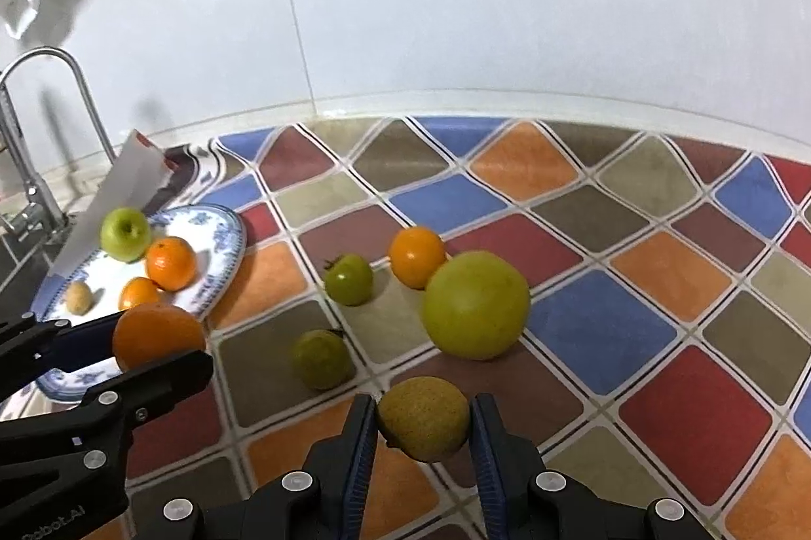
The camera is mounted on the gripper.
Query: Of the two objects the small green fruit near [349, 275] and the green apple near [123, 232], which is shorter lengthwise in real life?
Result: The small green fruit.
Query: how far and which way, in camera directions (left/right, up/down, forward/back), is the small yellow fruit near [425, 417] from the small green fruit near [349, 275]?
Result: 4.1 cm to the right, 4.5 cm down, 11.0 cm back.
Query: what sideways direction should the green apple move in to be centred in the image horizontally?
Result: Right.
